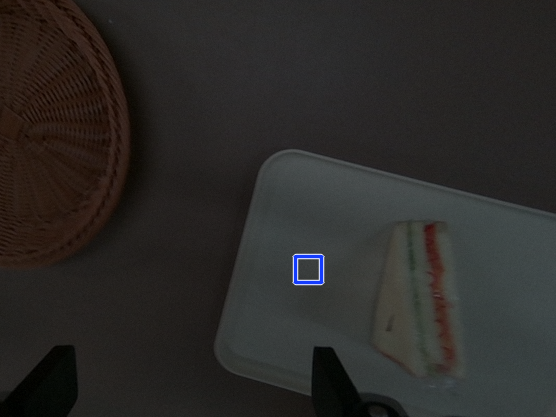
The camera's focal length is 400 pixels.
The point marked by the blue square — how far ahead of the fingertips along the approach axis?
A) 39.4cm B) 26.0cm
B

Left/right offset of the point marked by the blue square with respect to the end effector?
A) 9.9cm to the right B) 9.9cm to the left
A

